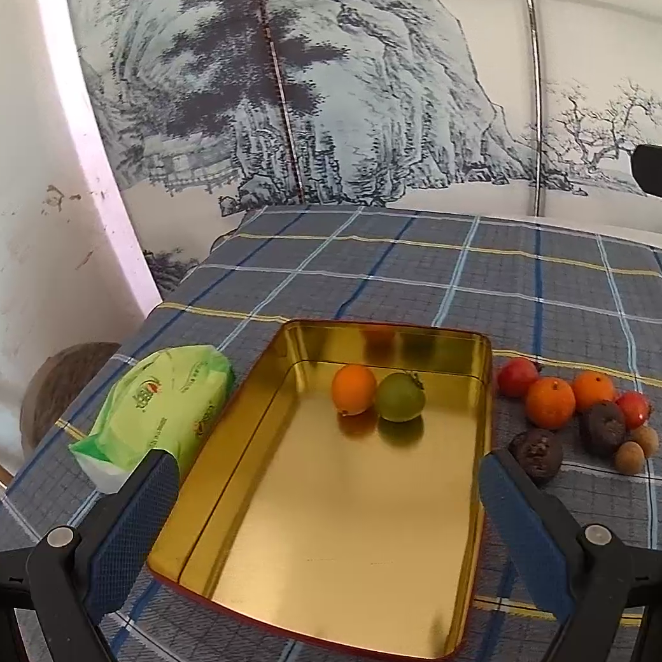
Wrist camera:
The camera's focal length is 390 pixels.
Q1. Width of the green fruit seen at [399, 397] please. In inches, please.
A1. Approximately 1.5 in.

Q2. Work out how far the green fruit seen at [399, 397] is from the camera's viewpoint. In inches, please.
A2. Approximately 11.0 in.

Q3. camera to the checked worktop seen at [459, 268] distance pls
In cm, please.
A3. Approximately 46.9 cm.

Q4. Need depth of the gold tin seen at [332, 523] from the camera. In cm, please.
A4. Approximately 24.0 cm.

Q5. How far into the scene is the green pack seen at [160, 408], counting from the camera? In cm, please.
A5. Approximately 27.3 cm.

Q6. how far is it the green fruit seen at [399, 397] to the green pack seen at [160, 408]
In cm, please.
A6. Approximately 17.8 cm.

